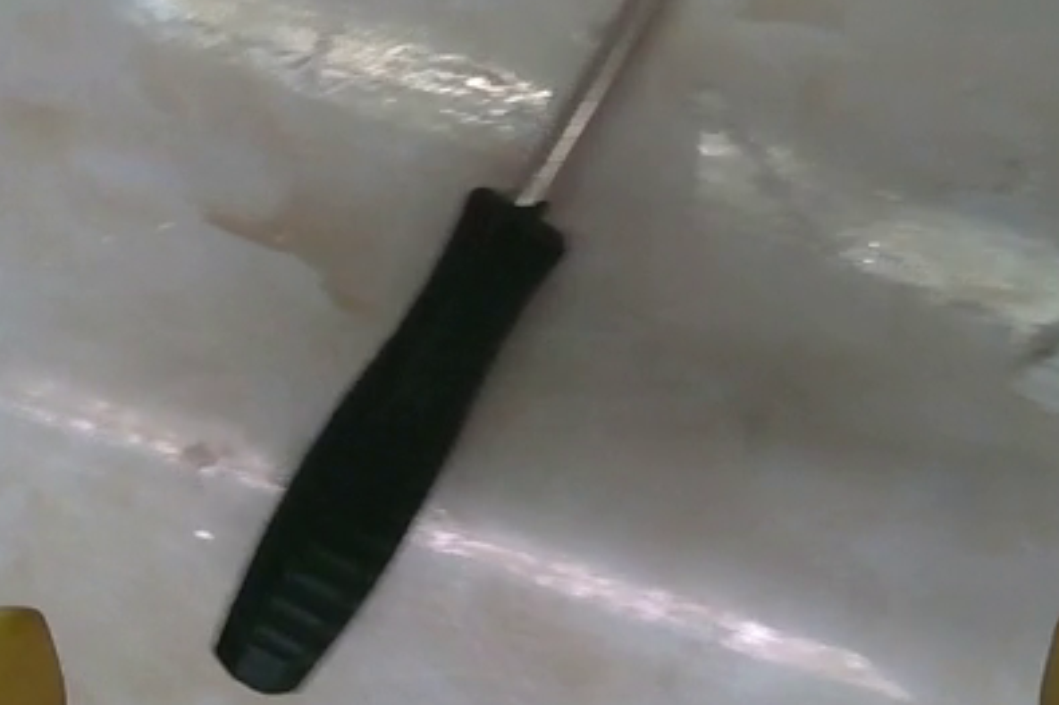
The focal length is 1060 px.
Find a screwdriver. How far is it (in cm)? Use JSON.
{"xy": [365, 478], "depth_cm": 14.8}
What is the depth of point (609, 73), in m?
0.148
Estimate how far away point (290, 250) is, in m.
0.153
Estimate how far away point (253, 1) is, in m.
0.149
